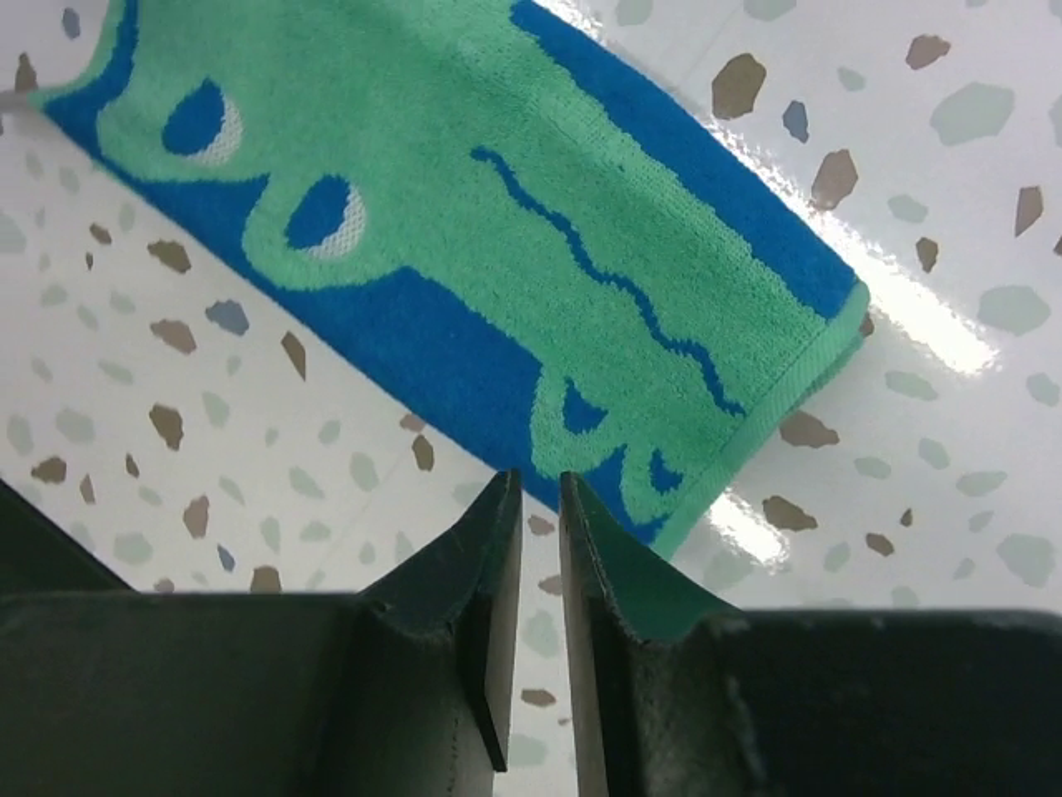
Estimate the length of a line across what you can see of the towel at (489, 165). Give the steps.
Real span ≈ 12.2 cm
Opposite edges: (340, 354), (590, 40)
Span in the image = √((590 − 340)² + (354 − 40)²) = 401 px
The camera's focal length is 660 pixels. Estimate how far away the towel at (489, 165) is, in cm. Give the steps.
Distance = focal length × real span / span in the image = 660 × 12.2 / 401 = 20.1 cm
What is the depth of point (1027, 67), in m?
0.179
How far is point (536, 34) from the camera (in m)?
0.181
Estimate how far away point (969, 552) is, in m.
0.213
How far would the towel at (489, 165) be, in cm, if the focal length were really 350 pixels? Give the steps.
Distance = focal length × real span / span in the image = 350 × 12.2 / 401 = 10.6 cm
